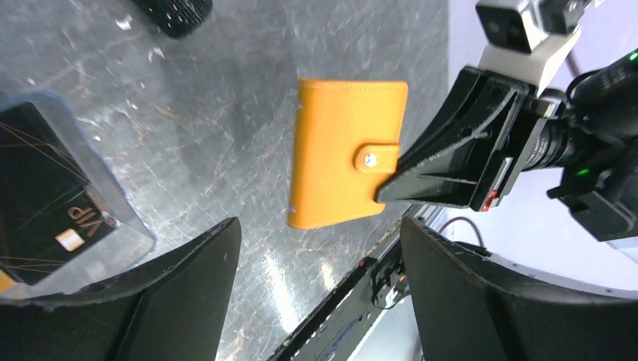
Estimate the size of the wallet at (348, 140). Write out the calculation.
Physical span ≈ 10.0 cm
Edge pixels: (342, 221), (353, 81)
Span in pixels = sqrt((353 - 342)^2 + (221 - 81)^2) = 140 px
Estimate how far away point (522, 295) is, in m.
0.062
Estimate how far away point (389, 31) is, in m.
0.462
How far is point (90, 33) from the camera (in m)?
0.195
